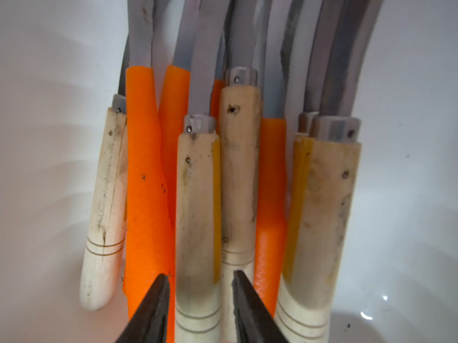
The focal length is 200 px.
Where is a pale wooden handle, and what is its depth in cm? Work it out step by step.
Location: (106, 233)
Endpoints: (94, 310), (123, 113)
Size in pixels = √((123 - 94)² + (310 - 113)²) = 199 px
Real size ≈ 12.7 cm
Depth = focal length × real size / size in pixels = 200 × 12.7 / 199 = 12.8 cm
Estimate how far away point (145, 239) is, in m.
0.107
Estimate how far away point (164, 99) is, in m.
0.110
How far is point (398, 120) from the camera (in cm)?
10.5
